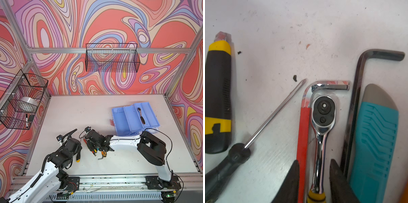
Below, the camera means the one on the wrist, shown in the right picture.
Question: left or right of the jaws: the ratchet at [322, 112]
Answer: Relative to the gripper, the ratchet at [322, 112] is on the right.

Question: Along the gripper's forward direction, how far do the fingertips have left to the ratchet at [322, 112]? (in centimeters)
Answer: Ignoring sideways offset, the ratchet at [322, 112] is ahead of the fingertips along the tool axis by 3.5 cm.

